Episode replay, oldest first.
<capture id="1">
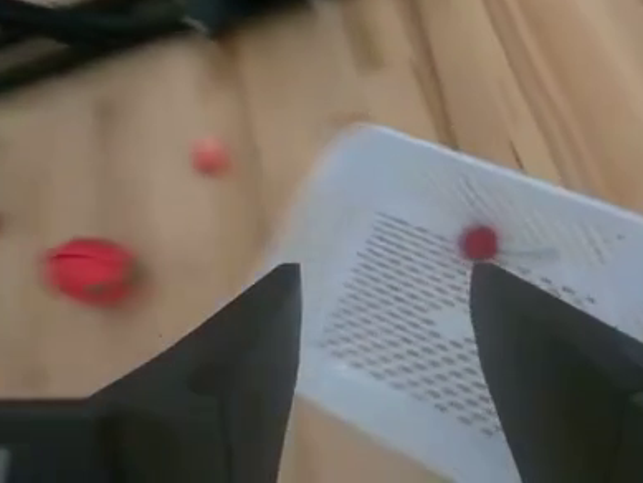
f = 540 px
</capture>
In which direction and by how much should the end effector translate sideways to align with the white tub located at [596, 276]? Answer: right 14.6 centimetres
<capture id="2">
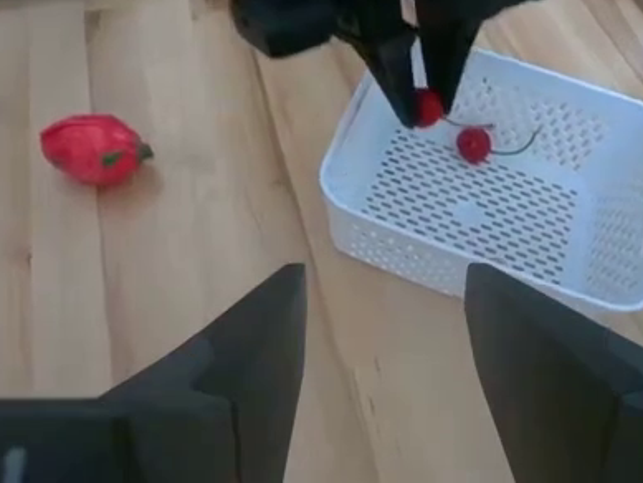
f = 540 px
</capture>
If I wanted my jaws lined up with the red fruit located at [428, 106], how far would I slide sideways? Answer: right 3.9 centimetres
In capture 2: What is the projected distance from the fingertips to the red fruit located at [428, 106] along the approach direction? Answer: 21.0 centimetres
